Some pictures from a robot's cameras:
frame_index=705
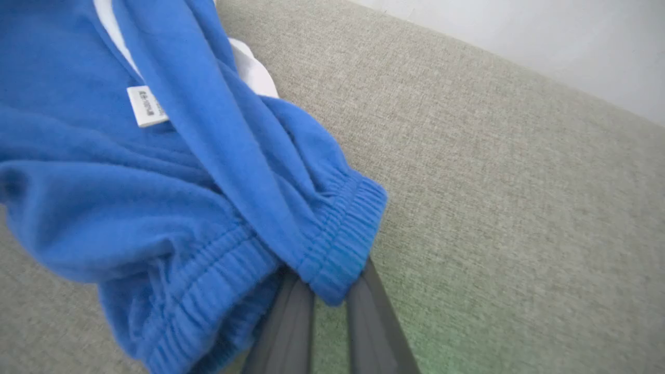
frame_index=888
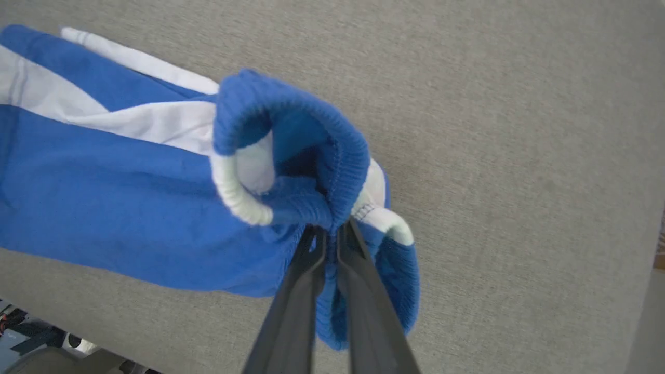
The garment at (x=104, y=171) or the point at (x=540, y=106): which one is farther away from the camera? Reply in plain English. Checking the garment at (x=104, y=171) against the point at (x=540, y=106), the farther from the camera turns out to be the point at (x=540, y=106).
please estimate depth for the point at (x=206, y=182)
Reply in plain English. In camera coordinates, the point at (x=206, y=182) has a depth of 17.4 cm.
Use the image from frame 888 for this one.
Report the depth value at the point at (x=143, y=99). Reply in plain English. The distance from the camera to the point at (x=143, y=99) is 17.8 cm.
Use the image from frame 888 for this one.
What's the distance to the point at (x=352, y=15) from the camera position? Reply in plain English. The picture puts the point at (x=352, y=15) at a depth of 19.6 cm.
